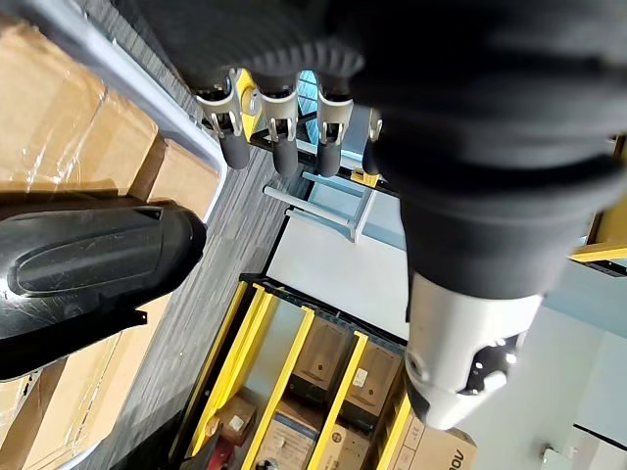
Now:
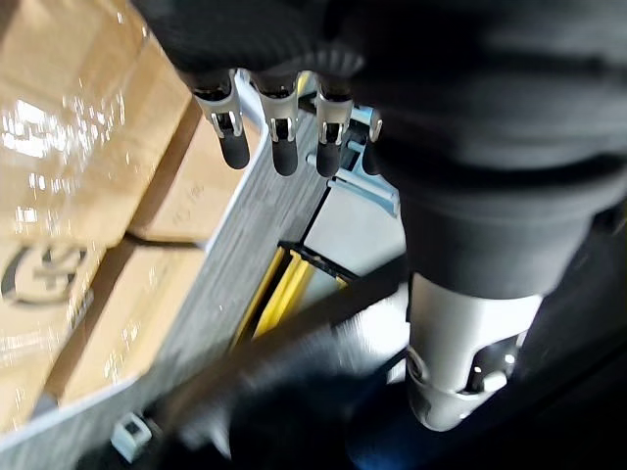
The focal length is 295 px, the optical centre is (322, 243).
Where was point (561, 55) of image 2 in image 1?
on the gripper
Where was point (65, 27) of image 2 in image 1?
[20, 97]
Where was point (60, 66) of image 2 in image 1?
[15, 133]
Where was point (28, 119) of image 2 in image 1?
out of view
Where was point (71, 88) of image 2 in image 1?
[26, 154]
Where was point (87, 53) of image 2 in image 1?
[43, 119]
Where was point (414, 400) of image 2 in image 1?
on the gripper
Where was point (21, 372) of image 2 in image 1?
out of view
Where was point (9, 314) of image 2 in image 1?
out of view
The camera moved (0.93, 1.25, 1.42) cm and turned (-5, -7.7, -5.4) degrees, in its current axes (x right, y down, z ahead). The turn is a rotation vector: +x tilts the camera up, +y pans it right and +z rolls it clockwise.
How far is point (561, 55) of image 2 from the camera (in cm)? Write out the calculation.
Same point in image 1: it moves with the camera, so can't triangulate
Depth by eye ≈ 4.7 cm
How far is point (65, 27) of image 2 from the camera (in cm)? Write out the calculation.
Same point in image 1: (20, 97)
Lens distortion: small
Corrected for the turn = (20, 97) rotated by (5, 7.7, 5.4) degrees = (94, 58)
Parallax in y = 58 − 27 = 31 px
Pixels from centre = 58 − 243 = -185 px
Depth = (focal length × move down − pixels from centre × move ahead) / parallax = (295 × 1.25 − (-185) × 1.42) / 31 = (368.75 − (-262.7)) / 31 = 631.45 / 31 = 20.4 cm
